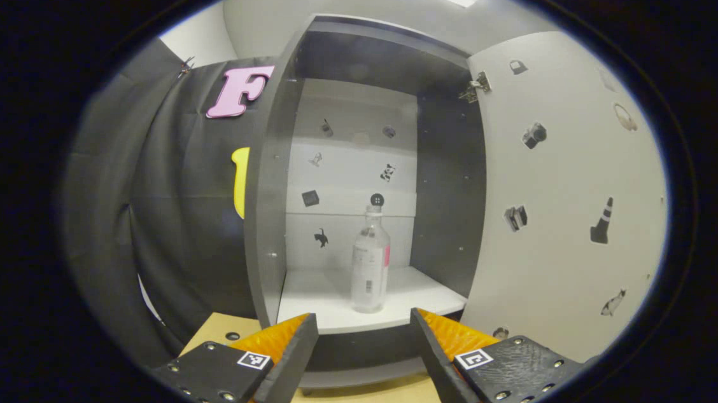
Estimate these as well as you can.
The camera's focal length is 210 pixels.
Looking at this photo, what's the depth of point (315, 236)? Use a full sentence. From where the picture was taken, point (315, 236) is about 0.528 m away.
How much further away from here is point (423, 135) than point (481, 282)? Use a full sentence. The additional distance from the camera to point (423, 135), beyond point (481, 282), is 0.263 m.
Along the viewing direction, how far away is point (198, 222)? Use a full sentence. The estimated depth of point (198, 222) from the camera is 0.570 m.
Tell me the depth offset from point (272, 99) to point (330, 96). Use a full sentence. Depth-wise, point (330, 96) exceeds point (272, 99) by 0.325 m.
